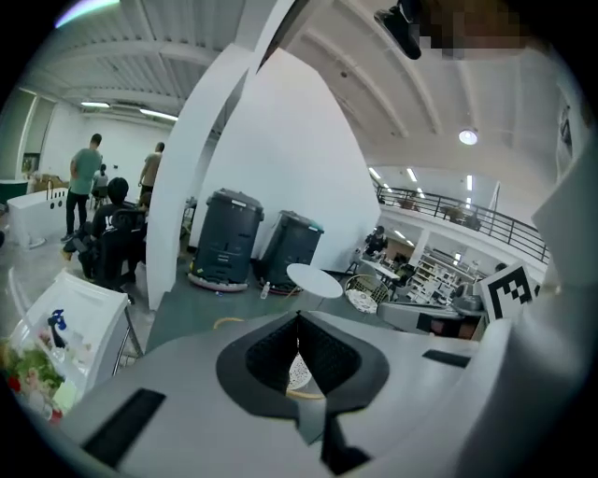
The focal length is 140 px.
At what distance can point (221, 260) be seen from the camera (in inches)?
52.63

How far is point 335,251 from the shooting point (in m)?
3.164

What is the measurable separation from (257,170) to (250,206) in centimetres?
93.9

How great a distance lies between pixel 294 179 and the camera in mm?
2194

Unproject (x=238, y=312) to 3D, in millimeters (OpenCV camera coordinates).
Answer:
(-593, 714, 1260)

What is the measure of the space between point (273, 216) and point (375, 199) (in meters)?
2.584

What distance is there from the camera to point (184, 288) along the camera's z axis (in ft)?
3.912

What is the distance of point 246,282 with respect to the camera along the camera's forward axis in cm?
162.7

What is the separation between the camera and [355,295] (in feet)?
4.950

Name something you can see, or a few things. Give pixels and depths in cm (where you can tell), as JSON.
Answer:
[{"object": "table", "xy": [315, 281], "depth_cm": 109.3}, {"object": "cushion", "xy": [297, 374]}]

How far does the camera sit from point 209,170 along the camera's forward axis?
1.632 meters

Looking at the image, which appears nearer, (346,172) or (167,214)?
(167,214)

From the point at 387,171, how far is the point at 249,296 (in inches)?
294.00

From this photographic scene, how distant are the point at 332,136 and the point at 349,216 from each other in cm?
164.8

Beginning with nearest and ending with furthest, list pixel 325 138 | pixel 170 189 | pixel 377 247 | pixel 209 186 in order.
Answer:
1. pixel 170 189
2. pixel 209 186
3. pixel 325 138
4. pixel 377 247

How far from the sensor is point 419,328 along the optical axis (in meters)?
0.115

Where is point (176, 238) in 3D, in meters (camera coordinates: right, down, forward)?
(-1.064, -0.019, 1.007)
